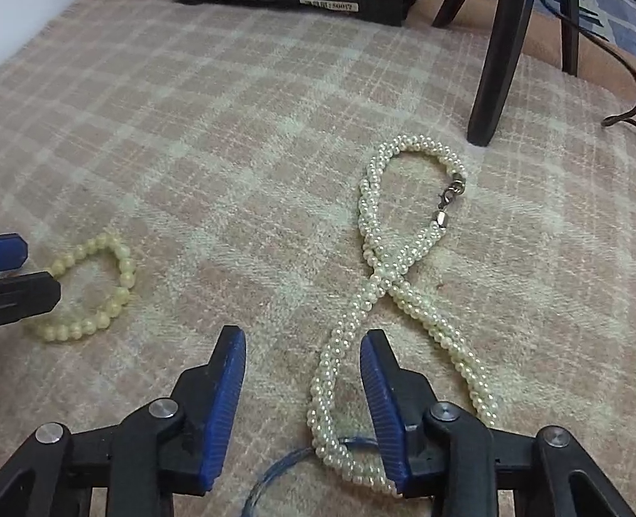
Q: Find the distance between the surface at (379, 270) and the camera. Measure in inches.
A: Approximately 5.8in
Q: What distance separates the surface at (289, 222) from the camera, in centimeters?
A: Approximately 17.0cm
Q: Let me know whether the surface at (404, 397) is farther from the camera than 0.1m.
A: No
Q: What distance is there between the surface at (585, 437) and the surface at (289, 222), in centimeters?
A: Approximately 16.0cm
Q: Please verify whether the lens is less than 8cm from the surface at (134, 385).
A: No
